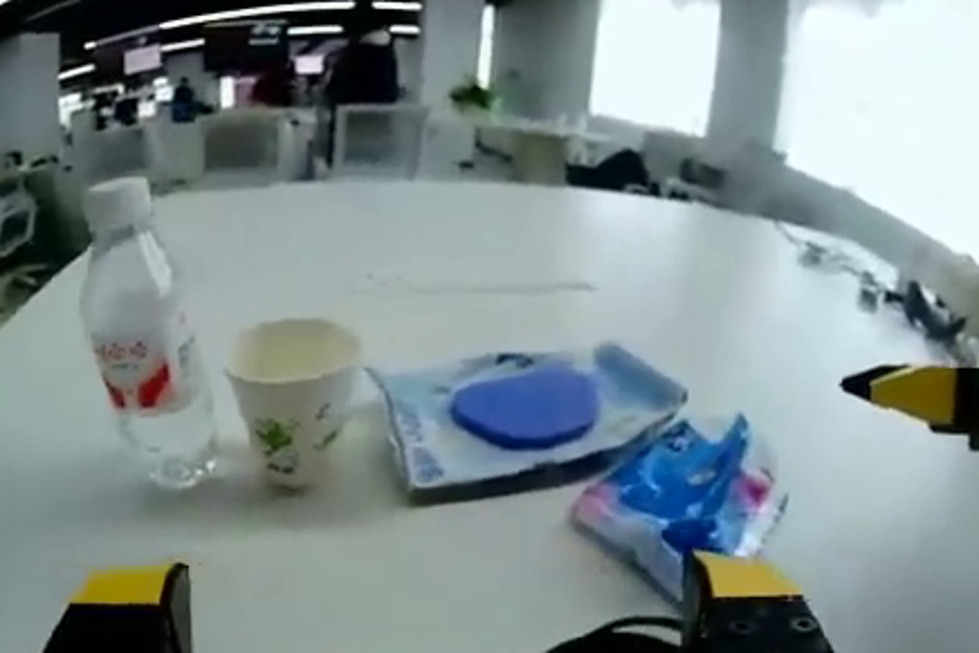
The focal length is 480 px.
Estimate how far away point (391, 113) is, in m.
1.969
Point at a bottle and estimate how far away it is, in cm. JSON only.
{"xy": [147, 360], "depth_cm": 20.4}
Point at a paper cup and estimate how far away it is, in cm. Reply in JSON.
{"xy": [308, 378], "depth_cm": 22.0}
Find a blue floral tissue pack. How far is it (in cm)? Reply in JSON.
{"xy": [447, 461], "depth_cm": 27.7}
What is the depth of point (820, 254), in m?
0.850
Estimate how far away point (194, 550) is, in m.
0.219
